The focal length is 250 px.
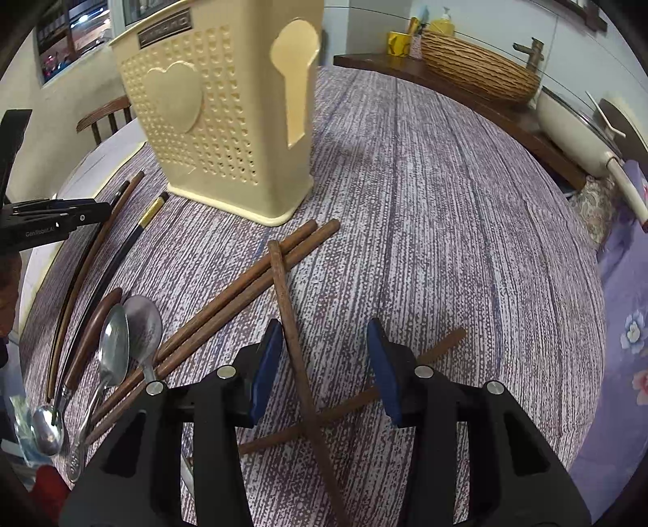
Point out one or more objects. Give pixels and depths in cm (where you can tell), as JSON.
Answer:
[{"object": "brown chopstick", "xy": [287, 308], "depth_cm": 13.4}, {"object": "woven basket", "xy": [478, 69]}, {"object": "white pan", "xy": [579, 125]}]

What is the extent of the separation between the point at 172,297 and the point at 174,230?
0.06 m

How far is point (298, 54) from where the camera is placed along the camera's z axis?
0.10 m

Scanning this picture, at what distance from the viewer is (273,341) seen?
0.331 ft

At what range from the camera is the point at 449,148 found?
0.820ft

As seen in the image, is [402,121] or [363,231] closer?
[363,231]

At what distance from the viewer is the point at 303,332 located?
132 mm

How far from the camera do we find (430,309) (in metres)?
0.14

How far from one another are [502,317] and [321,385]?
0.13 m

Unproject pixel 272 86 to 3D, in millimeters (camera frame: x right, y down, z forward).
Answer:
(-24, -81, 93)

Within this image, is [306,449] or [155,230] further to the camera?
[155,230]

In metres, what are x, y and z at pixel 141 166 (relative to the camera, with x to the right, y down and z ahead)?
(-0.217, -0.113, 0.220)

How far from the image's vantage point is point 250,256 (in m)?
0.16

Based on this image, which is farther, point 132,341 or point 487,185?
point 487,185

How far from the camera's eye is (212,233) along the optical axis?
0.17 meters

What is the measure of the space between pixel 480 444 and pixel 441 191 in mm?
205

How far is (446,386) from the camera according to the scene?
0.07 m

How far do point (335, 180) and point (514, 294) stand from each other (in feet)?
0.56
